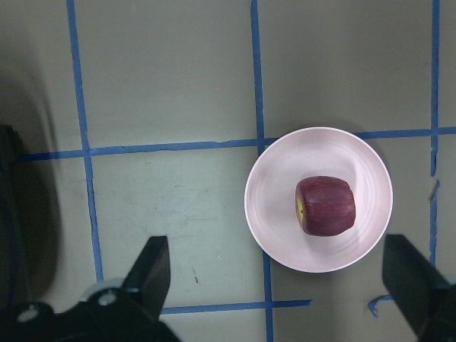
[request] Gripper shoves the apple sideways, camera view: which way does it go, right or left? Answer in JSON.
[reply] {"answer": "right"}
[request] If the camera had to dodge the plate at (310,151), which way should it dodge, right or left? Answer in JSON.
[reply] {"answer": "left"}
